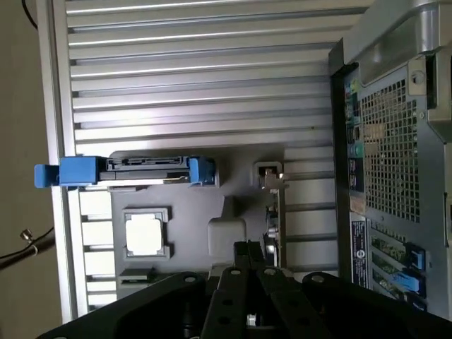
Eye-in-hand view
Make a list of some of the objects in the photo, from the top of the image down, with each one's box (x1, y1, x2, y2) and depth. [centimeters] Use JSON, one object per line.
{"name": "metal bracket part", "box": [251, 162, 284, 190], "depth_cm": 30.6}
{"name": "black cable", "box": [0, 236, 55, 271], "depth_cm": 56.6}

